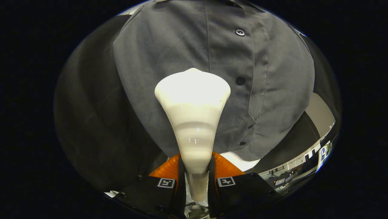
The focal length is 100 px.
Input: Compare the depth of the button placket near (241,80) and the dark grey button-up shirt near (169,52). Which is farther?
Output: The button placket
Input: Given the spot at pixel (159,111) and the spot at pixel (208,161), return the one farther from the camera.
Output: The spot at pixel (159,111)
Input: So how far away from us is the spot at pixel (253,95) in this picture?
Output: 16.2 centimeters
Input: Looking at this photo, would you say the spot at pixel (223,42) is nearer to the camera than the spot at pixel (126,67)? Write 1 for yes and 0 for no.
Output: 1
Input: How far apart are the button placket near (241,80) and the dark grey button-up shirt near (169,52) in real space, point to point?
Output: 13.4 centimeters
